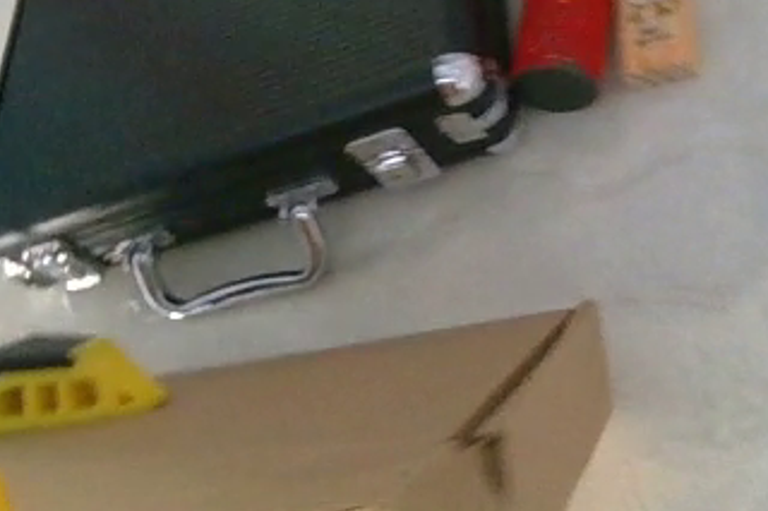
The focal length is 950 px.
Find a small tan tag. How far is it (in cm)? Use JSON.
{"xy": [654, 17], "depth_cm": 40.1}
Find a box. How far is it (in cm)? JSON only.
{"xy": [298, 457], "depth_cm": 22.6}
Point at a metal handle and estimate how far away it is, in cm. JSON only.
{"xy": [231, 293], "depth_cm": 45.2}
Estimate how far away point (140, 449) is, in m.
0.27
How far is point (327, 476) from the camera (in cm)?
20.5
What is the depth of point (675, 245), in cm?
36.3
